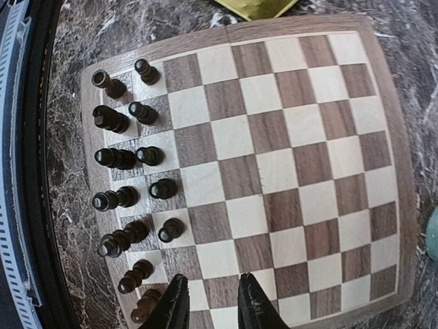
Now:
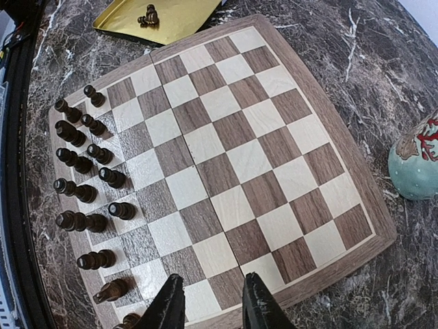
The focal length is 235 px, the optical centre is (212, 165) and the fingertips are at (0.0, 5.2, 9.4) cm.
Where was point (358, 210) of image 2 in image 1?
[393, 269]
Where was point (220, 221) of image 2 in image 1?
[272, 257]
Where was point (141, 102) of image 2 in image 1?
[208, 95]
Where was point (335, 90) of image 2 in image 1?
[411, 131]
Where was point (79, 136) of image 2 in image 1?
[121, 123]
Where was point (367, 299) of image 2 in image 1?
out of view
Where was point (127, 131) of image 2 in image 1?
[186, 130]
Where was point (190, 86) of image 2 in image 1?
[274, 90]
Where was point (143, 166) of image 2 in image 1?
[201, 181]
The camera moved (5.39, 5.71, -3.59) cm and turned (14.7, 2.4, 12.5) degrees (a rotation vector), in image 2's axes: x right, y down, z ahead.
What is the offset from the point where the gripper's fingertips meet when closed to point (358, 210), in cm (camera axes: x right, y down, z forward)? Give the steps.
Same point in image 1: (393, 269)
Lens distortion: too large to triangulate
Estimated depth ≈ 17.5 cm
Right of the camera ≈ 12.7 cm
Down from the camera ≈ 3.9 cm
Offset = (right, down, depth) − fingertips = (12.7, 3.9, 17.5) − (0.0, 5.2, 9.4) = (12.7, -1.3, 8.1) cm
Would the fingertips close on that exact spot? no
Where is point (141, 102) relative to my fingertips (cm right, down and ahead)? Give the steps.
Same point in image 1: (208, 95)
Lens distortion: small
Corrected for the turn = (208, 95) rotated by (-14.7, -2.4, -12.5) degrees = (190, 160)
Parallax in y = 160 − 102 = 58 px
Pixels from centre = 160 − 165 = -5 px
Depth = (focal length × move down − pixels from centre × move ahead) / parallax = (235 × 5.71 − (-5) × (-3.59)) / 58 = (1341.85 − 17.95) / 58 = 1323.9 / 58 = 22.8 cm
Right of the camera ≈ -7.3 cm
Down from the camera ≈ -6.4 cm
Offset = (right, down, depth) − fingertips = (-7.3, -6.4, 22.8) − (0.0, 5.2, 9.4) = (-7.3, -11.6, 13.4) cm
Would the fingertips close on that exact spot? no
